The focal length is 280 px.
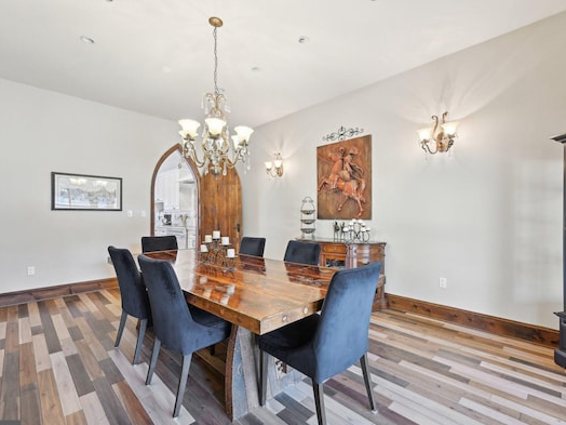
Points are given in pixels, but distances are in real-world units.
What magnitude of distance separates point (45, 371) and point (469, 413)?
9.81 ft

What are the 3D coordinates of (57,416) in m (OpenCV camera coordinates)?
(-1.33, 1.21, 1.70)

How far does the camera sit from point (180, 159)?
20.8ft

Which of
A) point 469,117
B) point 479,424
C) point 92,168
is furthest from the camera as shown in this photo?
point 92,168

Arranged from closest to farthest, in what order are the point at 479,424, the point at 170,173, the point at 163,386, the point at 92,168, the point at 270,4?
1. the point at 479,424
2. the point at 163,386
3. the point at 270,4
4. the point at 92,168
5. the point at 170,173

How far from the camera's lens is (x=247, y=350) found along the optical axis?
1785mm

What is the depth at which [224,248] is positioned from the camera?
2.65m

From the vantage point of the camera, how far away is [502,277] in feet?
8.96

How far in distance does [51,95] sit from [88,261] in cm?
246

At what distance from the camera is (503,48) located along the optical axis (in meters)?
2.73

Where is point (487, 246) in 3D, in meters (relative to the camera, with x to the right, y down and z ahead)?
(2.12, 0.35, 2.83)

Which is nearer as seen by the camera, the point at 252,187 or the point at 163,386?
the point at 163,386

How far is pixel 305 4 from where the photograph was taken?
2.37 m

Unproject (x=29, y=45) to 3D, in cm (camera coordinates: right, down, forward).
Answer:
(-264, -174, 303)

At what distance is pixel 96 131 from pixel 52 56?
4.64ft

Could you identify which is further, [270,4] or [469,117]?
[469,117]

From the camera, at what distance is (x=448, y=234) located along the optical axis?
311 centimetres

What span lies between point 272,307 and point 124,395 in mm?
1353

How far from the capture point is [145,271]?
183 centimetres

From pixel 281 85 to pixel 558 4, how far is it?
282 cm

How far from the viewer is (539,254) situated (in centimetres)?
252

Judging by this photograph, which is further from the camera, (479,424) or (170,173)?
(170,173)

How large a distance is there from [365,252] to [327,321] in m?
2.22
